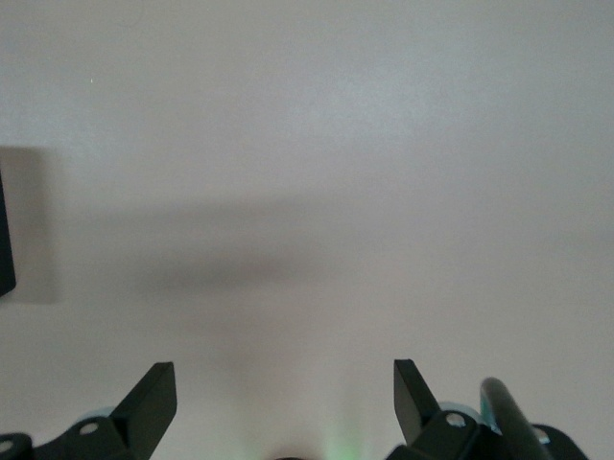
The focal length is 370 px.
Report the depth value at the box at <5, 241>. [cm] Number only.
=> 57.2
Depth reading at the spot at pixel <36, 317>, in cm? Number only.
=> 61.5
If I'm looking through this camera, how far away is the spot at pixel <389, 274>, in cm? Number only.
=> 59.4
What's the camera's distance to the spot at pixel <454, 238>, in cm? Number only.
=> 58.0
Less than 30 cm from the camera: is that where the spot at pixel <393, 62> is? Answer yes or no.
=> No
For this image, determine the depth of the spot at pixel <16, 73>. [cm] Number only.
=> 53.3
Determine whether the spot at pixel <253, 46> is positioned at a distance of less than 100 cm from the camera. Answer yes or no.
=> Yes
